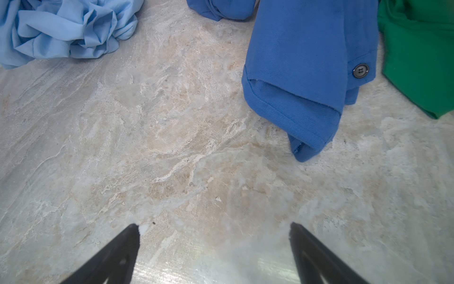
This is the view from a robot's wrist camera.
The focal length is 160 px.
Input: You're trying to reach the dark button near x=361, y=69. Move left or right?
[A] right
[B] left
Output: [A] right
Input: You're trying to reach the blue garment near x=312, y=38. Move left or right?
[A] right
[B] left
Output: [A] right
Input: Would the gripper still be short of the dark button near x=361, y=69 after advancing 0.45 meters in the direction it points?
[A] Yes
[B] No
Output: [B] No
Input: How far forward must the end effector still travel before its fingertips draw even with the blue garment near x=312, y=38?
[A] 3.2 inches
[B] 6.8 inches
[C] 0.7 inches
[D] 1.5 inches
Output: [B] 6.8 inches
